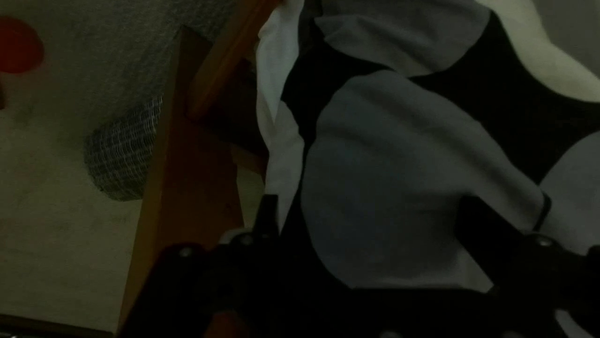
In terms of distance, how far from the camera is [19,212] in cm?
96.7

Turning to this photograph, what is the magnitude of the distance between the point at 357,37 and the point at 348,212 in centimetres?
9.2

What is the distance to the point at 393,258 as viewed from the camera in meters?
0.15

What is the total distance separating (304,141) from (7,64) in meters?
0.86

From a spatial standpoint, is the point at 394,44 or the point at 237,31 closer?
the point at 394,44

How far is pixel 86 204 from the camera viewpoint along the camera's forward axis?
996 millimetres

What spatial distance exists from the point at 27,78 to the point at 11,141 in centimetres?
17.8

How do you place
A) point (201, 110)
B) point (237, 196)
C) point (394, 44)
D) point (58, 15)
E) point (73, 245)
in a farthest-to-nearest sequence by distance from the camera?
1. point (73, 245)
2. point (58, 15)
3. point (201, 110)
4. point (237, 196)
5. point (394, 44)

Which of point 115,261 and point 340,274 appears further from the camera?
point 115,261

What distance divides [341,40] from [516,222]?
0.12m

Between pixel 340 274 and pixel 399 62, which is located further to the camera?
pixel 399 62

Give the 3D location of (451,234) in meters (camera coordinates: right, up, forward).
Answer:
(0.065, -0.028, 0.150)

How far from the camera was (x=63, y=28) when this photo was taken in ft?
2.51

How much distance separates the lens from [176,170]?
0.29 metres

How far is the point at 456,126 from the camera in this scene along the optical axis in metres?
0.16

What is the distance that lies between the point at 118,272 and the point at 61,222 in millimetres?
251

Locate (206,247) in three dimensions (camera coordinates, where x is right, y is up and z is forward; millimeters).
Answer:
(-67, -54, 240)

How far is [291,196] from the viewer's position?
0.17 m

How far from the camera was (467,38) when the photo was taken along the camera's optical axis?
15.9 centimetres

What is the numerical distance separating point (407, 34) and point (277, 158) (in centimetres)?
9.0

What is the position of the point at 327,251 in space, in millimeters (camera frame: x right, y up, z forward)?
(11, -35, 148)

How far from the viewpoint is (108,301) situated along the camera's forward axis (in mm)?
1206

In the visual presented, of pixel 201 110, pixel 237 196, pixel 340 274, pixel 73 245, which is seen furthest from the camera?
pixel 73 245
